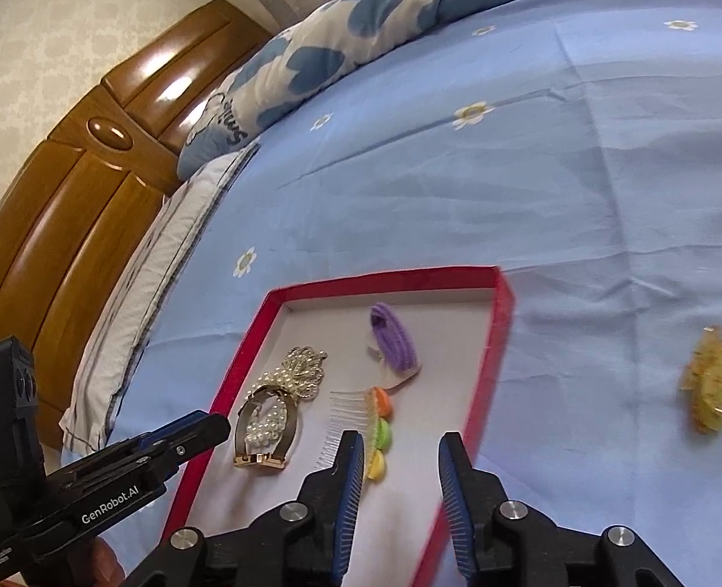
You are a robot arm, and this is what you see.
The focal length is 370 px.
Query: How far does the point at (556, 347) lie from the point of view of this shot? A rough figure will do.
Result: 6 inches
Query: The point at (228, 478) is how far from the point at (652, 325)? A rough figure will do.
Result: 12 inches
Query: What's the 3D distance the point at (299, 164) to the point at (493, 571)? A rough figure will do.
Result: 22 inches
